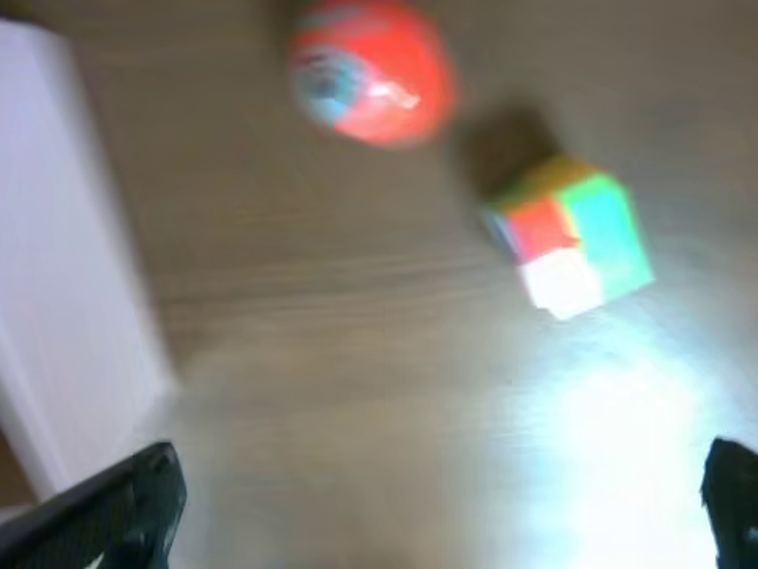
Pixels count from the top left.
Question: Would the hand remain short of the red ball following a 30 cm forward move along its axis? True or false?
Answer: False.

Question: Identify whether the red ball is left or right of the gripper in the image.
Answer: To grasp the red ball, the jaws have to slide left.

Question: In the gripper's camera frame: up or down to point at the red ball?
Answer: In the gripper's camera frame, the direction toward the red ball is up.

